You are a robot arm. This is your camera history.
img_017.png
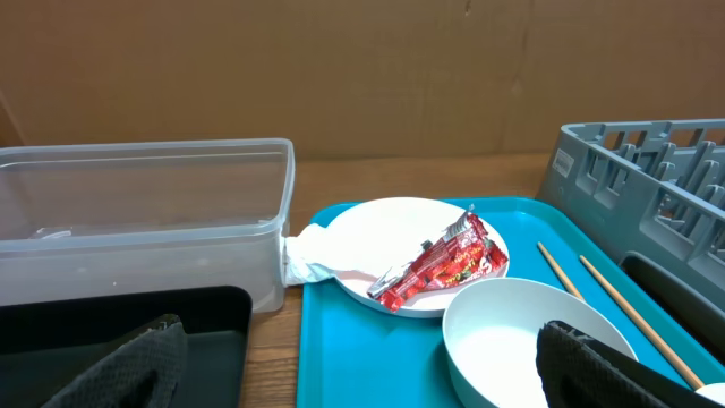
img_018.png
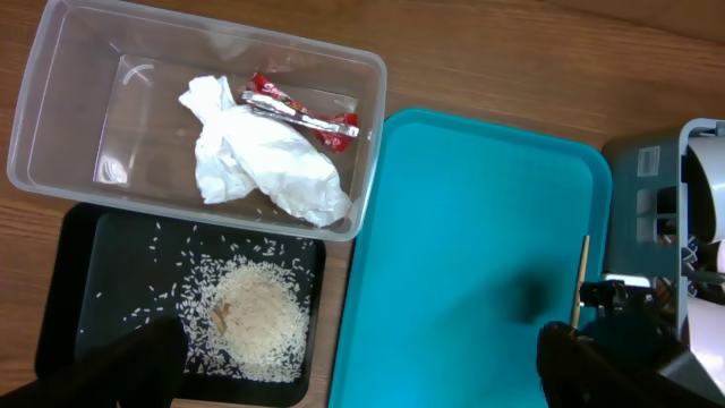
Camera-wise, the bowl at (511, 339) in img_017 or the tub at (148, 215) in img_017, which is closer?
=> bowl
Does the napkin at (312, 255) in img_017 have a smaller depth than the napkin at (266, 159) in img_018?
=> yes
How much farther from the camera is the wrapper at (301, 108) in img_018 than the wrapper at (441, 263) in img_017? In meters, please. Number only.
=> 0.076
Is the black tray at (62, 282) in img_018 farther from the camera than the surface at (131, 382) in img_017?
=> yes
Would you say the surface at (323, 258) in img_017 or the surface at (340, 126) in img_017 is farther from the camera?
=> surface at (340, 126) in img_017
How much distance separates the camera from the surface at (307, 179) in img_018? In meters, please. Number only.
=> 0.409
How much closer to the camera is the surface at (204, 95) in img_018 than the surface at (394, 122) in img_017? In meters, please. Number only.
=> 0.201
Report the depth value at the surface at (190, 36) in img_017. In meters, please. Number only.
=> 0.518
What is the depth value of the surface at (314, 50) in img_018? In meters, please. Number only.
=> 0.358
